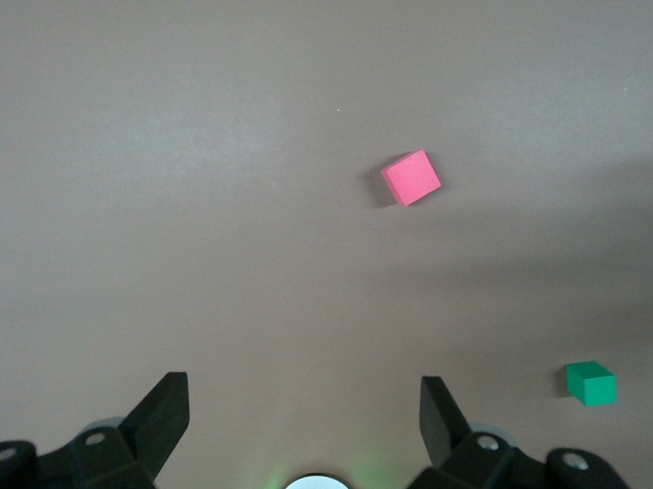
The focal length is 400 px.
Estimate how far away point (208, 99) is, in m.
0.597
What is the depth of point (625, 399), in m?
0.693
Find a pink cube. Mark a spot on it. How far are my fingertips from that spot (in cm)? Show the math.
Where the fingertips would meet: at (304, 398), depth ≈ 16.4 cm
Pink cube: at (411, 178), depth ≈ 56.1 cm
Forward = object depth − fingertip depth = 56.1 − 16.4 = 39.7 cm
Right of the fingertips ≈ 12.7 cm
Down from the fingertips ≈ -16.2 cm
Total distance = √(forward² + right² + down²) = √(39.7² + 12.7² + (-16.2)²) = 44.7 cm
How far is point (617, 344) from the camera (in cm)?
67.3
